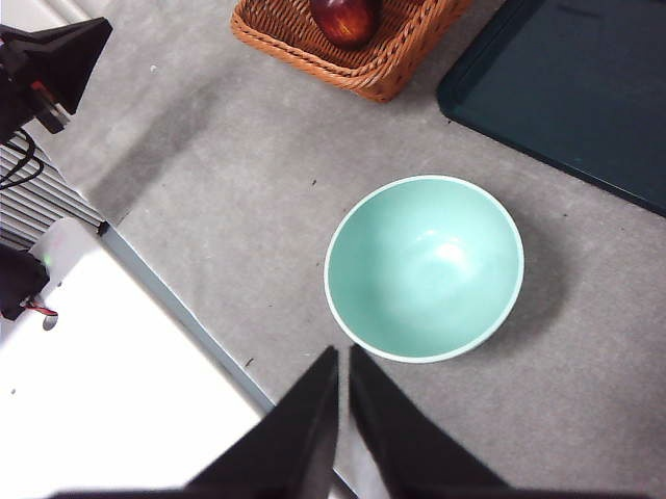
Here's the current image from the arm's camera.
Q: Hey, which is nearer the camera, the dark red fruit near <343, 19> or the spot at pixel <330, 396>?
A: The spot at pixel <330, 396>.
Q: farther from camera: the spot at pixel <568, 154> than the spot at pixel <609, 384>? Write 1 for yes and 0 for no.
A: 1
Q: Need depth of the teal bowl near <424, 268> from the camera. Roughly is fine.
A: 13 inches.
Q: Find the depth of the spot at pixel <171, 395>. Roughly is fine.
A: 15 inches.
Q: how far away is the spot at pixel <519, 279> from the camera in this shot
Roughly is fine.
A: 10 inches.
